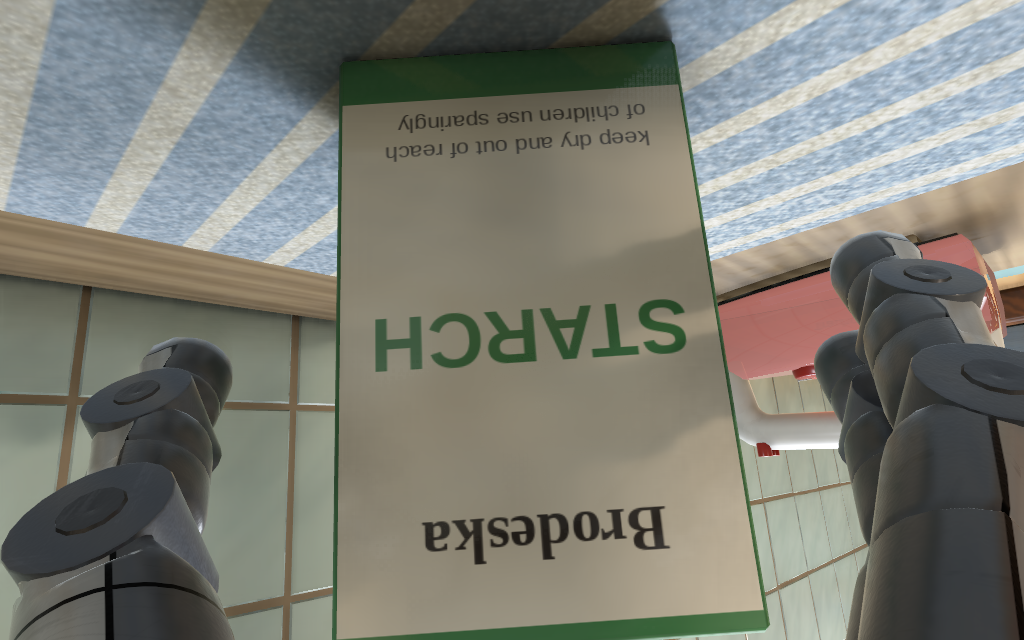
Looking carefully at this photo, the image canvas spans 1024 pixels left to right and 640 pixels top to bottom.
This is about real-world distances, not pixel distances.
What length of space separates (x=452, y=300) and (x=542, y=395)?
1.34 inches

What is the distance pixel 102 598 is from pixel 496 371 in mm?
93

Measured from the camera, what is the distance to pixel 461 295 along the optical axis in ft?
0.489

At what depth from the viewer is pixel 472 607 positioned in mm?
130

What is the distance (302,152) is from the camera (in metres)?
0.215

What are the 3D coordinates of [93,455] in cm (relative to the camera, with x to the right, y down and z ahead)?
(-6.9, 2.2, 9.4)

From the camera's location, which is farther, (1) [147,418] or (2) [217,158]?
(2) [217,158]

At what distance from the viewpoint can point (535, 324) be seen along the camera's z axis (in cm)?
14.7

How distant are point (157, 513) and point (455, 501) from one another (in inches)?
2.83

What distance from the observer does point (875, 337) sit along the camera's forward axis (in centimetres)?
9.0

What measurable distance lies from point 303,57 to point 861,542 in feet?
5.367

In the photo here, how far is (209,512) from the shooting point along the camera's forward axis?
1.380 feet

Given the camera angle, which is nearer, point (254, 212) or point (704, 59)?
point (704, 59)

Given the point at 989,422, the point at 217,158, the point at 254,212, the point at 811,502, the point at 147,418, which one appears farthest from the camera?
the point at 811,502

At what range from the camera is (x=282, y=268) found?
38.8cm

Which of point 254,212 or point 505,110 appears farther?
point 254,212

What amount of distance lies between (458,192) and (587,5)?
6.2cm

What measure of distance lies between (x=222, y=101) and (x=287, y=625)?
0.409 metres

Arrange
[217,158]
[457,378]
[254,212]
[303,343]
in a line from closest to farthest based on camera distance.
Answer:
[457,378] < [217,158] < [254,212] < [303,343]

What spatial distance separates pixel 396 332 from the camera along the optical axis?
0.481 feet

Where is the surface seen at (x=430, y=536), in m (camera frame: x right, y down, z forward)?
(-0.019, 0.051, 0.134)

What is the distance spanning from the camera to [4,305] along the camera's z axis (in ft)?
1.201

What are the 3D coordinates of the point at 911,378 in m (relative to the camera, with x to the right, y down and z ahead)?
(0.050, 0.007, 0.071)
